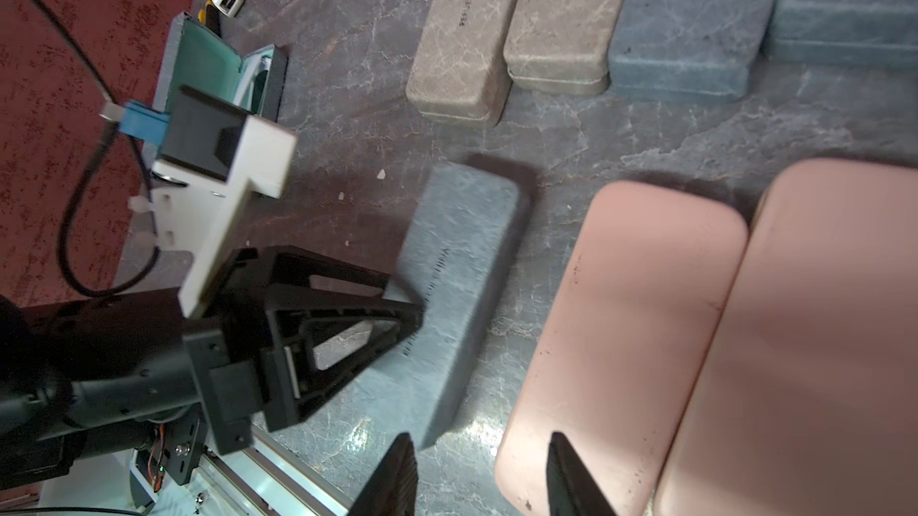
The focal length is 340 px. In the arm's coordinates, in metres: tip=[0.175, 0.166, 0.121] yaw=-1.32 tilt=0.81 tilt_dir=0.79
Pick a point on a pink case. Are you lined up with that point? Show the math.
Pink case: at (618, 332)
Where the gripper would land, going straight down: (559, 407)
Offset right in the picture ≈ 0.029 m
Offset up in the picture ≈ 0.034 m
Picture right, in the arm's axes = (cos(yaw), sin(yaw)) = (cos(-1.32), sin(-1.32)) = (0.248, -0.969)
Picture up, in the arm's axes = (-sin(yaw), cos(yaw)) = (0.969, 0.248)
Move = offset right × picture right + offset up × picture up = 0.029 × (0.248, -0.969) + 0.034 × (0.969, 0.248) = (0.040, -0.020) m
New position = tip + move = (0.175, 0.166) + (0.040, -0.020) = (0.215, 0.146) m
Distance to move = √(0.040² + (-0.020)²) = 0.045 m
Lined up (within 0.02 m)? 0.045 ≥ 0.02, so no
